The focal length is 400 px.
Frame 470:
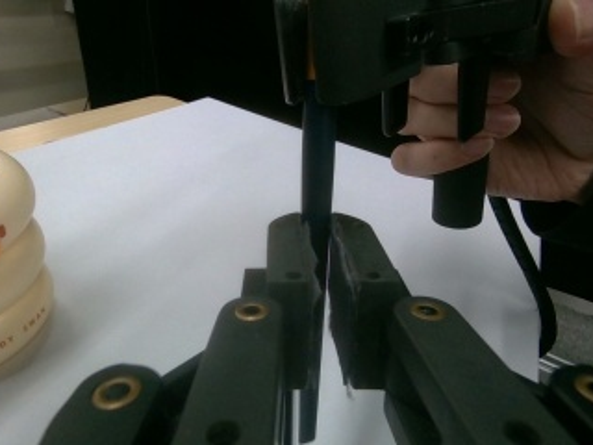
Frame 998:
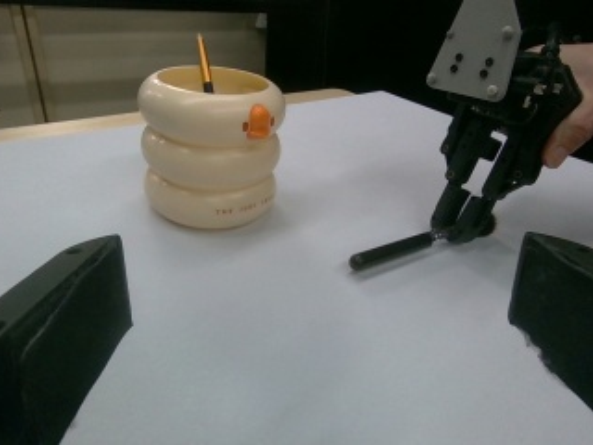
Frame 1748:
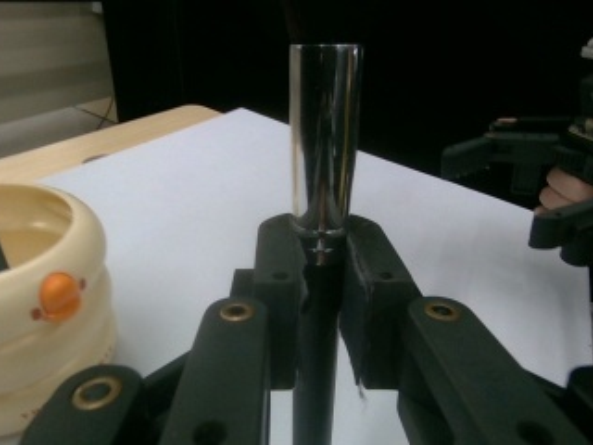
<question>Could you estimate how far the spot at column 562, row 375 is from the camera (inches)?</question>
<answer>11.5 in</answer>
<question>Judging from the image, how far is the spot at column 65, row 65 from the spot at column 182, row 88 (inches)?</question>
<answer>18.5 in</answer>
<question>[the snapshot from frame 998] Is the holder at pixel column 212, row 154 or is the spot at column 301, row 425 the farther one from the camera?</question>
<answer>The holder at pixel column 212, row 154</answer>
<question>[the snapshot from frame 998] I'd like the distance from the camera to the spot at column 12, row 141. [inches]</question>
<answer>14.7 in</answer>
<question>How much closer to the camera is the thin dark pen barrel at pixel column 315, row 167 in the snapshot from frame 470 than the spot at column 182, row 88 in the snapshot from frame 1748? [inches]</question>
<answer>54.9 in</answer>
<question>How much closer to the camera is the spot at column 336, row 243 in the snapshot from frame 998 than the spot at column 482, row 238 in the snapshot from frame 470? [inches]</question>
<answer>4.1 in</answer>
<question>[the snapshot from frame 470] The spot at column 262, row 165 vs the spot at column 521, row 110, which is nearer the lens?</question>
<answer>The spot at column 521, row 110</answer>
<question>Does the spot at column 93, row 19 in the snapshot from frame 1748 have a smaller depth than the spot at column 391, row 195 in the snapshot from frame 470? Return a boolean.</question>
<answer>False</answer>
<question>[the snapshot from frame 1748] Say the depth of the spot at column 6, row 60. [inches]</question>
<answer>51.2 in</answer>
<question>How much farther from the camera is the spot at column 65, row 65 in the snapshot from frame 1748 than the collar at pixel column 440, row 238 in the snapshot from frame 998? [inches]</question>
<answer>46.3 in</answer>
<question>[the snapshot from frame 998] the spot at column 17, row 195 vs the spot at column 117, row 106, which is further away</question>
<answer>The spot at column 117, row 106</answer>
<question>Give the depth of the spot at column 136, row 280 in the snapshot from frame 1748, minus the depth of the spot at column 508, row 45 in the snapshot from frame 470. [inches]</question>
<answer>7.1 in</answer>
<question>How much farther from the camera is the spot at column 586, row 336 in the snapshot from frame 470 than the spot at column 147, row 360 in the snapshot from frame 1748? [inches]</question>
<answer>42.1 in</answer>
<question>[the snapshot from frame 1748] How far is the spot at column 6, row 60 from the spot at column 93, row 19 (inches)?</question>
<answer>14.9 in</answer>
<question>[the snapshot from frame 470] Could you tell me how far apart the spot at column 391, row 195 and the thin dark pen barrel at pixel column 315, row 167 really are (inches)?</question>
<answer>15.0 in</answer>
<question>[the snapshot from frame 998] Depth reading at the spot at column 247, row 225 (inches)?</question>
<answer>12.2 in</answer>
